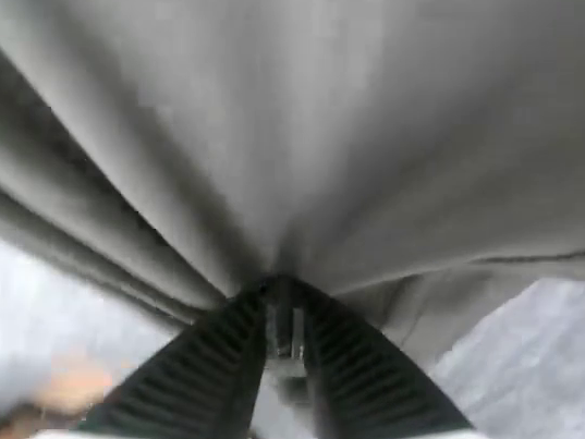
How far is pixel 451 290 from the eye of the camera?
119 millimetres

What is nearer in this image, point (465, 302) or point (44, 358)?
point (465, 302)

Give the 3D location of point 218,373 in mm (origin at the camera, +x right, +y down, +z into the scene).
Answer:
(-14, 29, 96)

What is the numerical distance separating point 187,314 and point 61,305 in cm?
4.3

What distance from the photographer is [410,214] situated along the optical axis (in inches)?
4.63

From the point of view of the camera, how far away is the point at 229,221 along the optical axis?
13.2 centimetres

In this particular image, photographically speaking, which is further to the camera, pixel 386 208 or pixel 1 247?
pixel 1 247

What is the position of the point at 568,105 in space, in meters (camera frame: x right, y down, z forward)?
(0.054, -0.022, 0.093)

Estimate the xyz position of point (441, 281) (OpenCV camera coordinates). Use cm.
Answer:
(3.7, 1.5, 11.9)

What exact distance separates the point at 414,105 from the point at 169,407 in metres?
0.077

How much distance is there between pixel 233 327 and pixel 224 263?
2.9 cm

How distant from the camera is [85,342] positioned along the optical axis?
0.172 meters

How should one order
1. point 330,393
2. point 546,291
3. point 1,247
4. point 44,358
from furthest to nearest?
point 44,358
point 1,247
point 546,291
point 330,393

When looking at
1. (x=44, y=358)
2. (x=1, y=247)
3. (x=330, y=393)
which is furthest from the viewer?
(x=44, y=358)

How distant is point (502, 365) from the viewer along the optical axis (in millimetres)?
135

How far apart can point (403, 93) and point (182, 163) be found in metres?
0.057

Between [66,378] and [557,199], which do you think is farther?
[66,378]

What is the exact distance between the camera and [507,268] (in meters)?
0.110

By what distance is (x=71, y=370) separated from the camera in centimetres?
18.9

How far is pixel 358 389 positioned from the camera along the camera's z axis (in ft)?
0.299

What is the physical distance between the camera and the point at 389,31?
0.097 metres

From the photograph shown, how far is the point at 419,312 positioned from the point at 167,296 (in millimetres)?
72

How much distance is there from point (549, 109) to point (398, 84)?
0.101 feet
